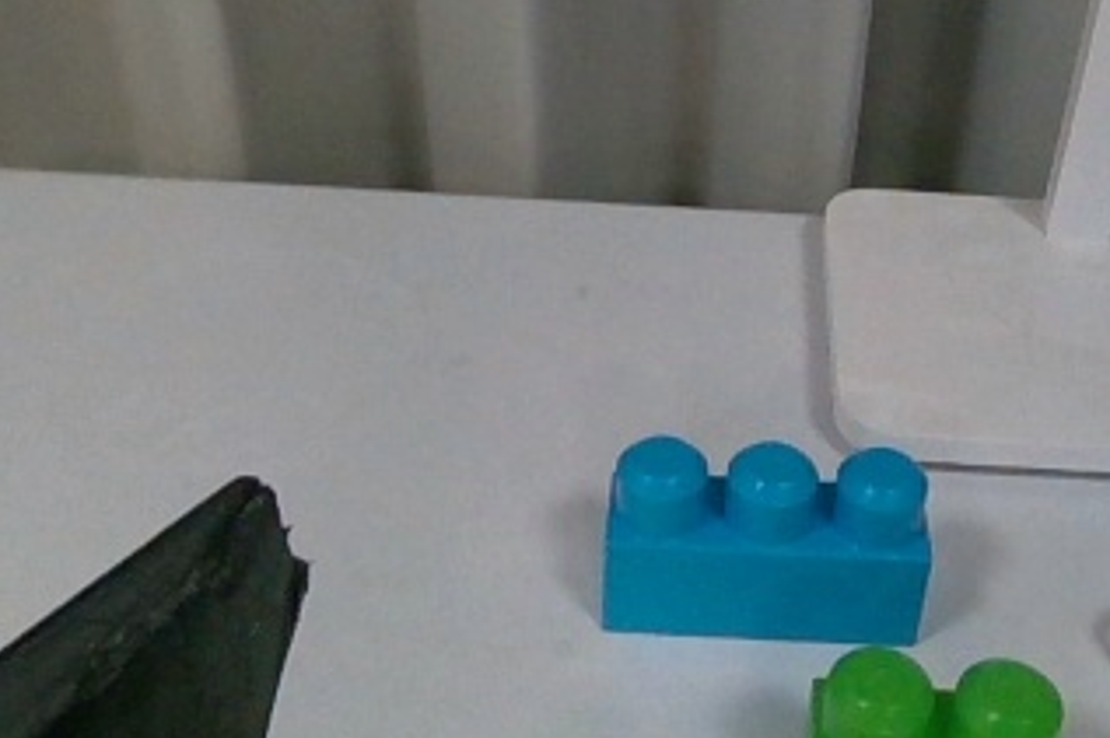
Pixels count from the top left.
Along whichever side is longest, how long is the blue brick at 768,550 (inches)? -> From one end to the other, the blue brick at 768,550 is roughly 3.7 inches.
